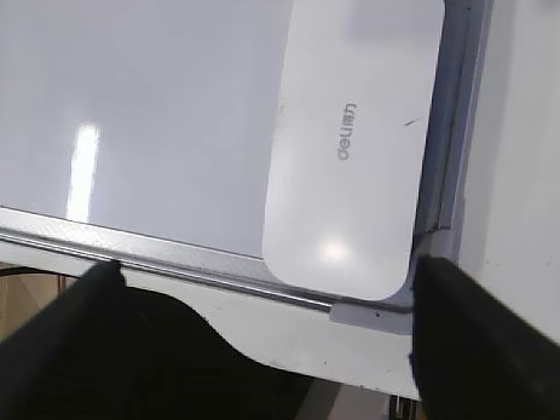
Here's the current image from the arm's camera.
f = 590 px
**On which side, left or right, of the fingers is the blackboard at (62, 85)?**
left

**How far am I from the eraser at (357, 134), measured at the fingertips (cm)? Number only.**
12.6

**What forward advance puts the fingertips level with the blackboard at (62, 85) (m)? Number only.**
0.203

